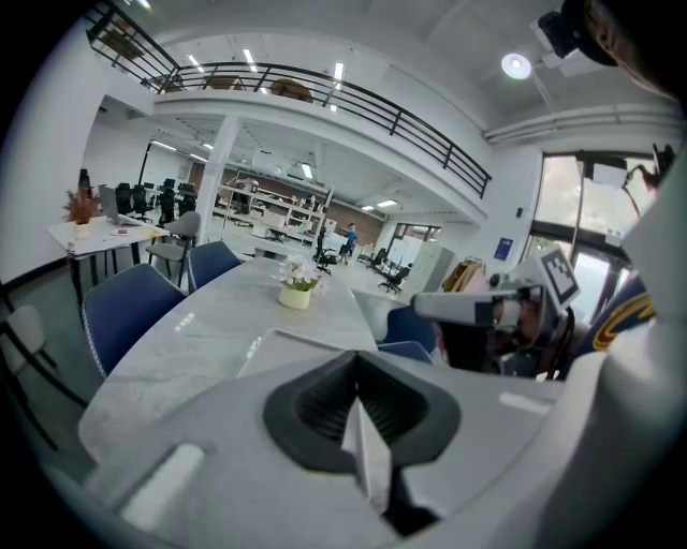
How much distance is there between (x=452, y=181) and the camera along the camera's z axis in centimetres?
267.7

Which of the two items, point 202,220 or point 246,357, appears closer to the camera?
point 246,357

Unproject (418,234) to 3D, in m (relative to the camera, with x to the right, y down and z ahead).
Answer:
(2.287, -1.303, 5.118)

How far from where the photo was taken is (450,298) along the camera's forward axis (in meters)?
0.14

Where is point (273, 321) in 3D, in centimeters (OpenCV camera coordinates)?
(-25.2, 15.9, 49.3)

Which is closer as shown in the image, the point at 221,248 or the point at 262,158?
the point at 221,248

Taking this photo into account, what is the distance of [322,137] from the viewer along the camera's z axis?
2131 millimetres

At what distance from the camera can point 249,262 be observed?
0.85m

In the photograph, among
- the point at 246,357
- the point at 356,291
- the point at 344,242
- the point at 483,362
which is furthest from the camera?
the point at 344,242

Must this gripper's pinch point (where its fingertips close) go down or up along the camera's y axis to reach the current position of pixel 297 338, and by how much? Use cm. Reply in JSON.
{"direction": "down", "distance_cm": 13.2}

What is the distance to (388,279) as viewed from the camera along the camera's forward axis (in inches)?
208.34

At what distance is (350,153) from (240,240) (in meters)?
2.60

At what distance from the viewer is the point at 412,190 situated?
366.0cm

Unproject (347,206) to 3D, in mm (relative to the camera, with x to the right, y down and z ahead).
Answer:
(-82, -2224, 5158)

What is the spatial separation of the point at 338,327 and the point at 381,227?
5505mm

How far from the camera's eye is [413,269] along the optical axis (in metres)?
4.57

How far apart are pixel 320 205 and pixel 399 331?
2417 millimetres

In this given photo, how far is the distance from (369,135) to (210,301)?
299.7 centimetres

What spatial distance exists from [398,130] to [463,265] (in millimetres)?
2894

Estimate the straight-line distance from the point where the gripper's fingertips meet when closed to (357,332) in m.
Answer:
0.53

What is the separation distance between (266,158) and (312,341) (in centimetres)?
281.2

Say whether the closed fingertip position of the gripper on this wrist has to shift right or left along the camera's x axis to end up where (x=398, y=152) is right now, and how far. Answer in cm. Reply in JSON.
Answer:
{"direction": "right", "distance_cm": 83.2}

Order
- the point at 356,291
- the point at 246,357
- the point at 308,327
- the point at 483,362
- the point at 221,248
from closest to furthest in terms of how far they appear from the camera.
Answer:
1. the point at 483,362
2. the point at 246,357
3. the point at 308,327
4. the point at 221,248
5. the point at 356,291

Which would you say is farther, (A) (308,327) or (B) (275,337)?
(A) (308,327)

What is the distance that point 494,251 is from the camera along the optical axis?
2694 millimetres

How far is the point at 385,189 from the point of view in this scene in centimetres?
416.0

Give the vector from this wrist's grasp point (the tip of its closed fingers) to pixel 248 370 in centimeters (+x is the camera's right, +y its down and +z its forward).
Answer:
(-22.7, 15.8, 17.6)
